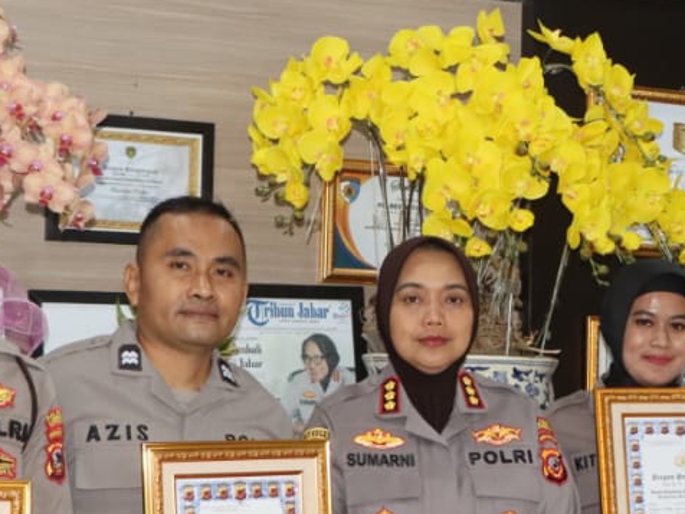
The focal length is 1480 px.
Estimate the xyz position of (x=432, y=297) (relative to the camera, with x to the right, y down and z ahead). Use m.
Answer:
(0.16, 0.07, 2.58)

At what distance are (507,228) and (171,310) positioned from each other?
670 millimetres

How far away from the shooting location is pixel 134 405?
251 centimetres

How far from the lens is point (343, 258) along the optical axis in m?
3.40

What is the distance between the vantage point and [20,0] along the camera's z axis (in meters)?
3.24

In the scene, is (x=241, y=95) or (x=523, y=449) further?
(x=241, y=95)

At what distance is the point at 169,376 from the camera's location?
255 centimetres

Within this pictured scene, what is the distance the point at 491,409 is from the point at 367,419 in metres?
0.23

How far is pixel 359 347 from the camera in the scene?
11.1 ft

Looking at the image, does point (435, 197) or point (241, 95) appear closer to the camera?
point (435, 197)

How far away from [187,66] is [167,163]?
0.73ft

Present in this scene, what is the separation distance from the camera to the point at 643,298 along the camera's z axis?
109 inches

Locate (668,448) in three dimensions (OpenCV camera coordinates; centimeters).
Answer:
(60, 35, 267)

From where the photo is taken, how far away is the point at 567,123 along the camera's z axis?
2702 millimetres

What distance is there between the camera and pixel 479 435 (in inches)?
102

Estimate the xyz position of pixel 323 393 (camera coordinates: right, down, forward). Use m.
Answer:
(-0.04, 0.31, 3.32)

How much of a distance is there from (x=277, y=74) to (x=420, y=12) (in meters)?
0.38

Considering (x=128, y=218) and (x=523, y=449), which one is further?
(x=128, y=218)

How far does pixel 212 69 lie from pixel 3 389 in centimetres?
124

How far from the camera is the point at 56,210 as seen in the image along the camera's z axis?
2640 mm

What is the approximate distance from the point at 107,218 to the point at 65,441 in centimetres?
91
